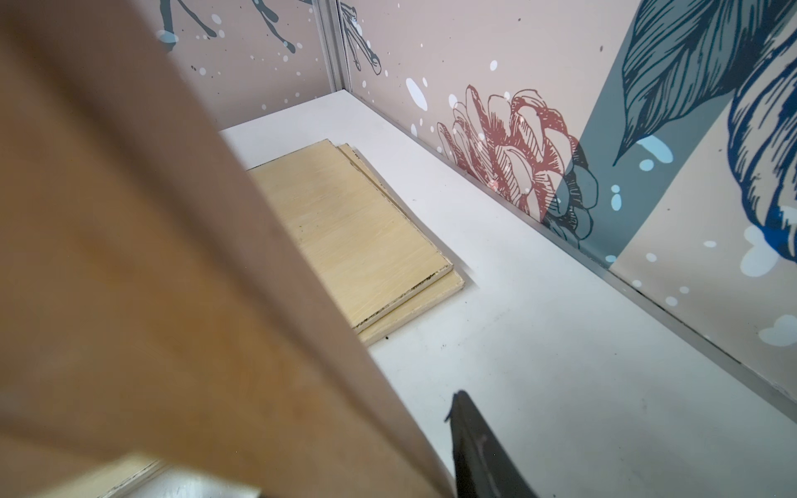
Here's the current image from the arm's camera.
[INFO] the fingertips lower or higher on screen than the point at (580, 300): lower
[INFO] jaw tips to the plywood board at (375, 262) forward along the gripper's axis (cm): 18.4
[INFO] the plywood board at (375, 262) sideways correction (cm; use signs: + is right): -2.4
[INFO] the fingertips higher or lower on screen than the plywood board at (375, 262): lower
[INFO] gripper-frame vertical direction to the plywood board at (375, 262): down
